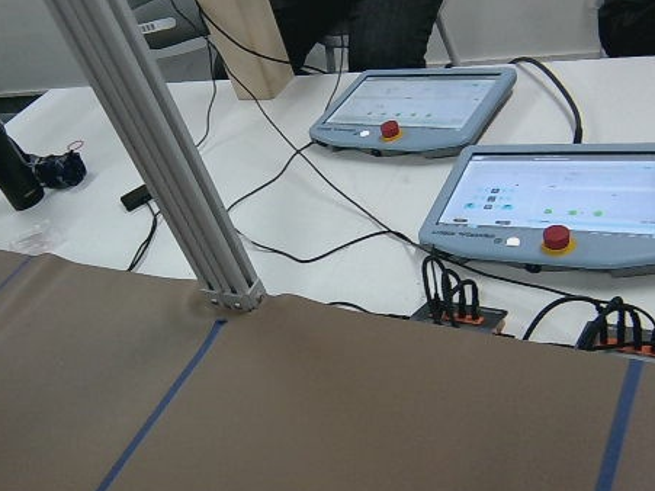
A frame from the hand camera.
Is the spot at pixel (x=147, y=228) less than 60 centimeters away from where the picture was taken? No
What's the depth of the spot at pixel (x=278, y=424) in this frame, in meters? Around 0.604 meters
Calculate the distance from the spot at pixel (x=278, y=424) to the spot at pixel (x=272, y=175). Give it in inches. Around 24.5 inches
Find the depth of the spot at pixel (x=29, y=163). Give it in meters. Around 1.334 meters
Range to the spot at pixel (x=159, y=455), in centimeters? Around 61.3 centimeters
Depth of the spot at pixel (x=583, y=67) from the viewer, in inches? Around 44.3 inches
